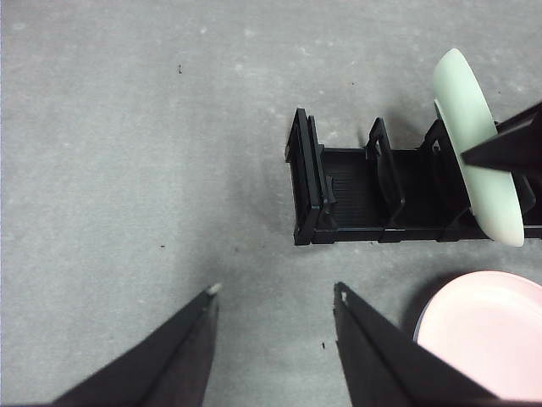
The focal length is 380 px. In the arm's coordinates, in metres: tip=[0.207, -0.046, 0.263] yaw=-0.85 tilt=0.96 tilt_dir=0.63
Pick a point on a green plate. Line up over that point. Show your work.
Green plate: at (466, 105)
Going straight down, the gripper lands at: (242, 402)
Offset right in the picture ≈ 0.157 m
Offset up in the picture ≈ 0.189 m
Picture right, in the arm's axes = (cos(yaw), sin(yaw)) = (cos(-0.85), sin(-0.85)) = (0.660, -0.751)
Picture up, in the arm's axes = (-sin(yaw), cos(yaw)) = (0.751, 0.660)
Move = offset right · picture right + offset up · picture up = 0.157 · (0.660, -0.751) + 0.189 · (0.751, 0.660) = (0.246, 0.007) m
Goal = tip + move = (0.207, -0.046) + (0.246, 0.007) = (0.453, -0.039) m
Length of the move = √(0.246² + 0.007²) = 0.246 m
Lined up already (within 0.02 m)? 0.246 ≥ 0.02, so no
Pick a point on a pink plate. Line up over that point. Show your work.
Pink plate: at (491, 331)
Going straight down, the gripper lands at: (242, 402)
Offset right in the picture ≈ 0.242 m
Offset up in the picture ≈ 0.065 m
Picture right, in the arm's axes = (cos(yaw), sin(yaw)) = (cos(-0.85), sin(-0.85)) = (0.660, -0.751)
Picture up, in the arm's axes = (-sin(yaw), cos(yaw)) = (0.751, 0.660)
Move = offset right · picture right + offset up · picture up = 0.242 · (0.660, -0.751) + 0.065 · (0.751, 0.660) = (0.209, -0.139) m
Goal = tip + move = (0.207, -0.046) + (0.209, -0.139) = (0.416, -0.185) m
Length of the move = √(0.209² + (-0.139)²) = 0.251 m
Lined up already (within 0.02 m)? 0.251 ≥ 0.02, so no
